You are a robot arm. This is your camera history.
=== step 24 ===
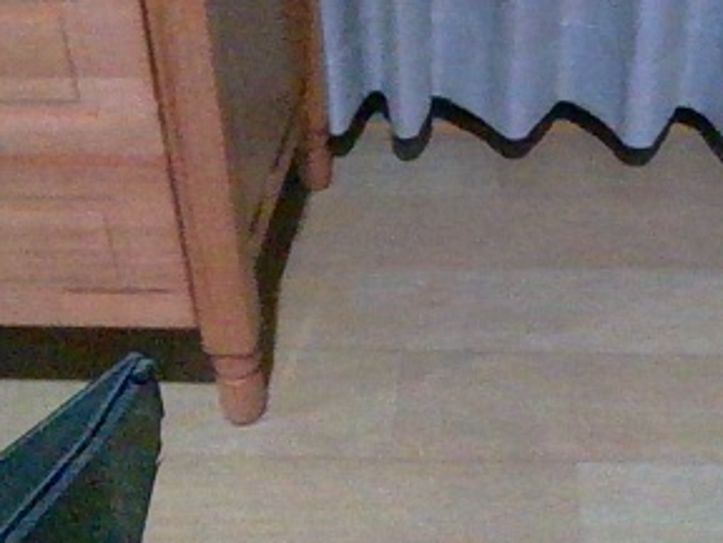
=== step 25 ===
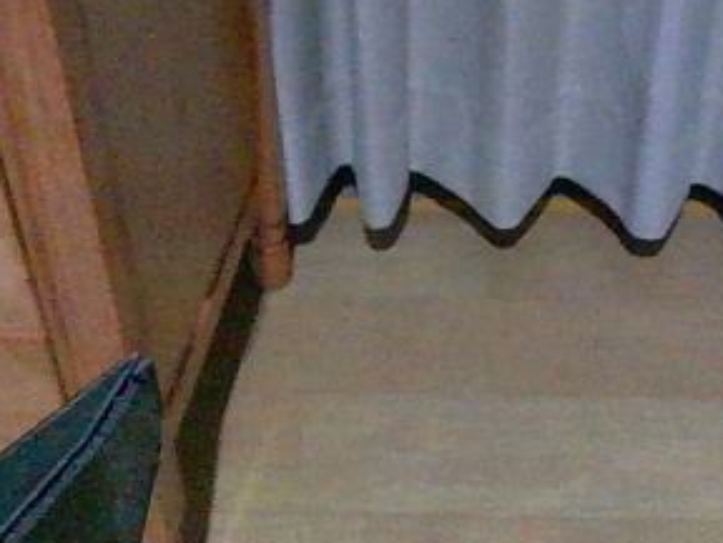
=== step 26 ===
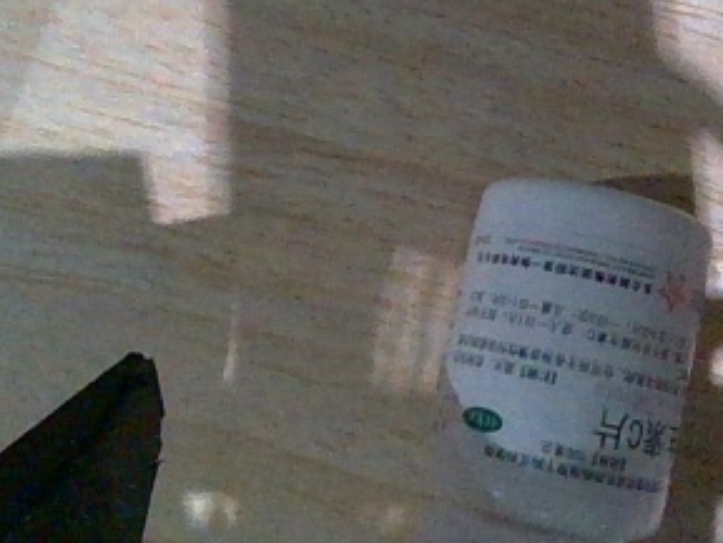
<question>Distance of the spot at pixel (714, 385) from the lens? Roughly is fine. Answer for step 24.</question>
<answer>around 85 cm</answer>
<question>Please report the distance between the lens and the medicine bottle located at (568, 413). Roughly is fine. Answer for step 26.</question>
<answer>around 11 cm</answer>
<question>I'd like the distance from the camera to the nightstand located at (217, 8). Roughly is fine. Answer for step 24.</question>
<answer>around 66 cm</answer>
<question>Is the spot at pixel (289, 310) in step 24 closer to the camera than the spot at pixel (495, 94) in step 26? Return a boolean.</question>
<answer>false</answer>
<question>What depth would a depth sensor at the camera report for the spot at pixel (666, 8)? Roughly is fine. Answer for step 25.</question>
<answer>around 83 cm</answer>
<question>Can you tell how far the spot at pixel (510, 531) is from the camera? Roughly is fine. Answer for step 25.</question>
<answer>around 76 cm</answer>
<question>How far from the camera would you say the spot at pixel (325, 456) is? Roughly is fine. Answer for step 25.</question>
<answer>around 83 cm</answer>
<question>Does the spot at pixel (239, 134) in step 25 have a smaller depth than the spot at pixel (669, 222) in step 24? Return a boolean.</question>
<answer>true</answer>
